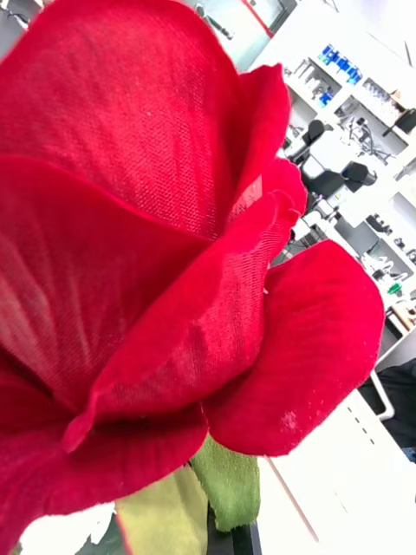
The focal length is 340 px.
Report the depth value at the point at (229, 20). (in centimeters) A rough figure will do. About 417 centimeters.
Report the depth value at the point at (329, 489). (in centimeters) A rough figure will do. About 63 centimeters.
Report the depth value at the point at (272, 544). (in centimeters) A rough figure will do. About 48 centimeters.
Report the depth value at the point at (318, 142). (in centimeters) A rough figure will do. About 183 centimeters.
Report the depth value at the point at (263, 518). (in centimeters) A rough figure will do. About 50 centimeters.
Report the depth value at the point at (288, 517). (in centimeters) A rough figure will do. About 53 centimeters.
